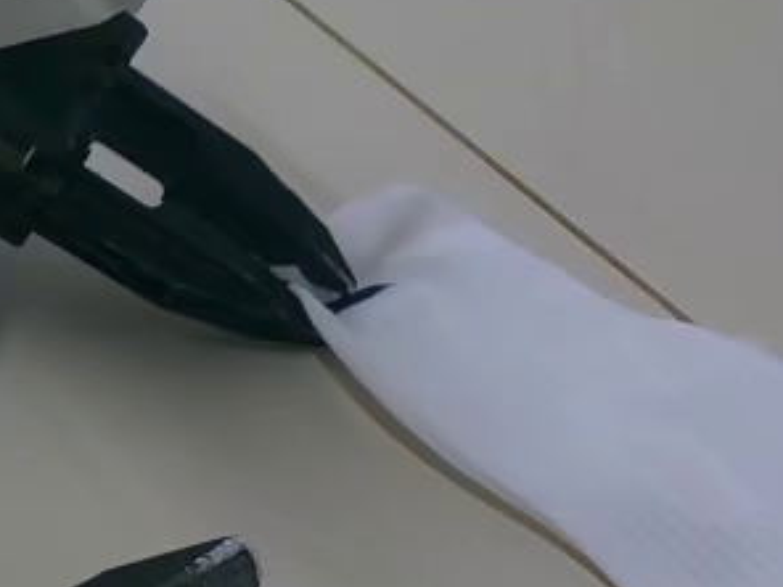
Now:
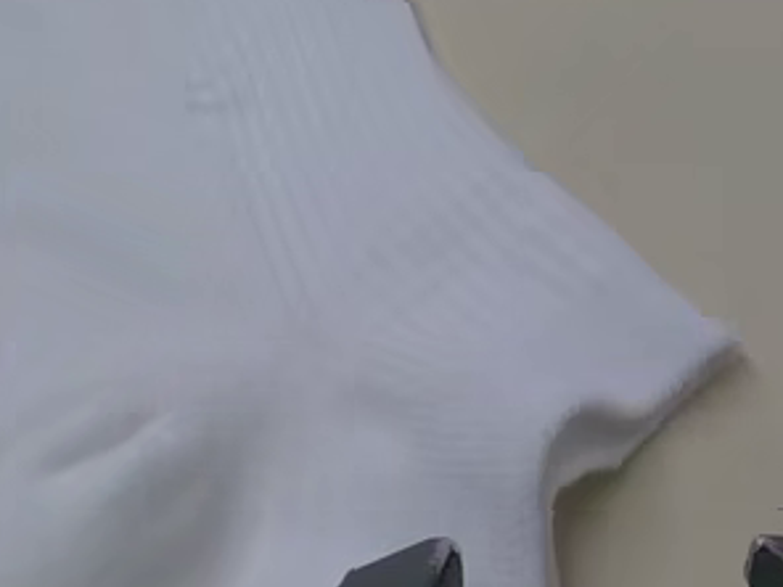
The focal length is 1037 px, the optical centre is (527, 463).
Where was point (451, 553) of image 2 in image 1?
on the gripper
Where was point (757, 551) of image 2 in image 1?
on the gripper
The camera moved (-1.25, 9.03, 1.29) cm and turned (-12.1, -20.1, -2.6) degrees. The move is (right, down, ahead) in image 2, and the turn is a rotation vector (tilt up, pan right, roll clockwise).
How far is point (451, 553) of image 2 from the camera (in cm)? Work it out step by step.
Same point in image 1: it moves with the camera, so can't triangulate
Depth: about 9.5 cm
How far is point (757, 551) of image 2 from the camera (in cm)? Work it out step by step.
Same point in image 1: it moves with the camera, so can't triangulate
Depth: about 9.7 cm
